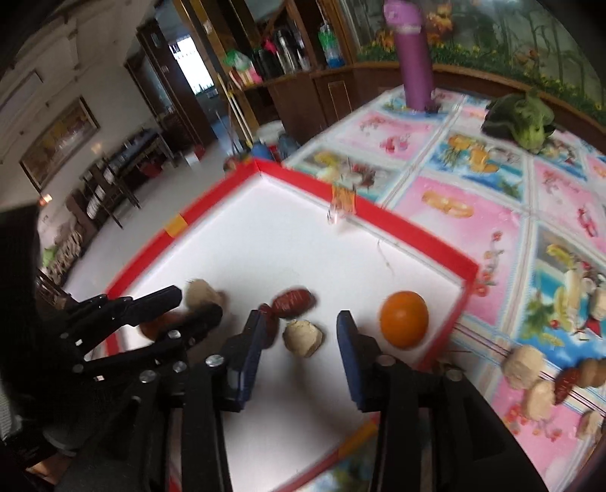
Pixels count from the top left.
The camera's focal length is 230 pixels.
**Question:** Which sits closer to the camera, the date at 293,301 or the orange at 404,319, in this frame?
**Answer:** The orange is nearer the lens.

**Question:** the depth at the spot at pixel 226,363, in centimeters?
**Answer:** Roughly 7.9 cm.

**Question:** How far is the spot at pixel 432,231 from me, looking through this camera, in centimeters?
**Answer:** Looks like 17.0 cm.

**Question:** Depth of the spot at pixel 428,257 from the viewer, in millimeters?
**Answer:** It's roughly 146 mm from the lens.

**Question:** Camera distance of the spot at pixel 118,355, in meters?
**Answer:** It's 0.083 m away.

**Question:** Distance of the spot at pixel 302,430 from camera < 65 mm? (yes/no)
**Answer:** No

